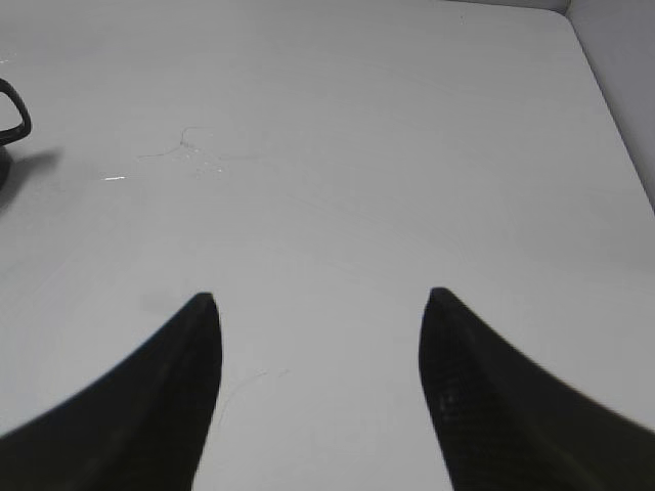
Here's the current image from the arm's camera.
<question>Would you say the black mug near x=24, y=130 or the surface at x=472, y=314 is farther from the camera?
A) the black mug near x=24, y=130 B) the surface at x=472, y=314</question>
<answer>A) the black mug near x=24, y=130</answer>
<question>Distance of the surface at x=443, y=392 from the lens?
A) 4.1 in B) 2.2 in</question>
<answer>A) 4.1 in</answer>
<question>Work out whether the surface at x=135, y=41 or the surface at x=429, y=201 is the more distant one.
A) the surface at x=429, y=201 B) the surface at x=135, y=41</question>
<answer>B) the surface at x=135, y=41</answer>
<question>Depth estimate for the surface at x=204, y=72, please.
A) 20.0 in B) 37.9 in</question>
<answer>A) 20.0 in</answer>
